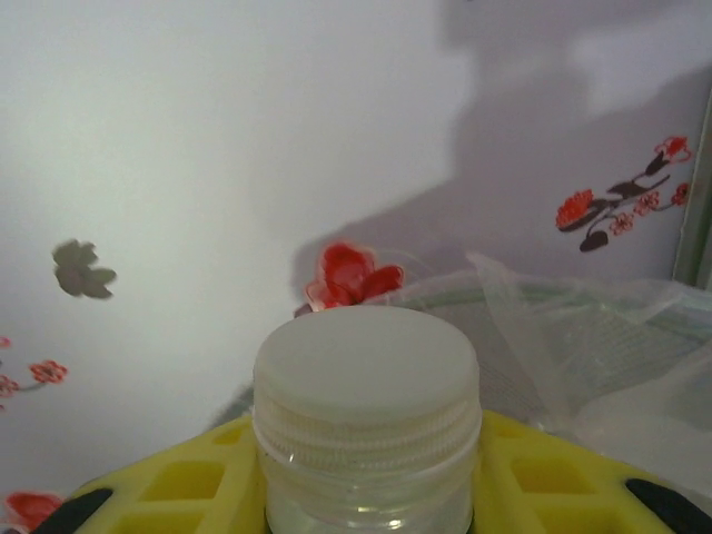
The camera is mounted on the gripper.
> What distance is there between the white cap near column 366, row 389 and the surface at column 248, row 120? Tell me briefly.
I get 197 millimetres.
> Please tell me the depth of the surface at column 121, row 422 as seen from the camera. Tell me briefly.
Roughly 329 millimetres from the viewpoint.
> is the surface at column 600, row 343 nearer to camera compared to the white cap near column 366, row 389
No.
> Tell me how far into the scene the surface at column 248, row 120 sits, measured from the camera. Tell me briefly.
Roughly 229 millimetres.
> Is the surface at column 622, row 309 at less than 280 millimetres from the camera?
Yes.
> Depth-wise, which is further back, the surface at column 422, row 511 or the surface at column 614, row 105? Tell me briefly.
The surface at column 614, row 105 is deeper.
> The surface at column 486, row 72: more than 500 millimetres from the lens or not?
No.
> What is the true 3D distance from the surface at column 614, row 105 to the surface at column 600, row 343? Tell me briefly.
About 159 millimetres, straight-line.
